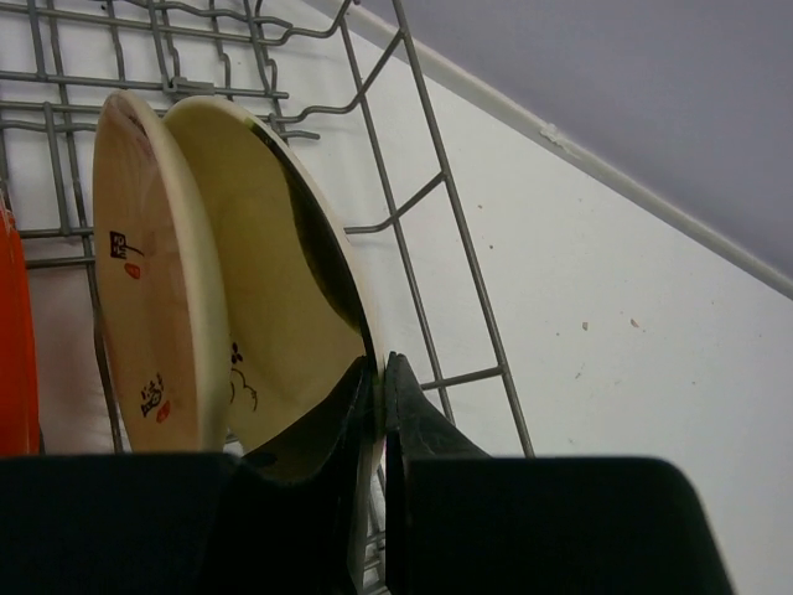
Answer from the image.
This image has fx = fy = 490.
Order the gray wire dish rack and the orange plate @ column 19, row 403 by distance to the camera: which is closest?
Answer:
The orange plate
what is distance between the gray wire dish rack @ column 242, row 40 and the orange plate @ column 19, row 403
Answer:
27.2 centimetres
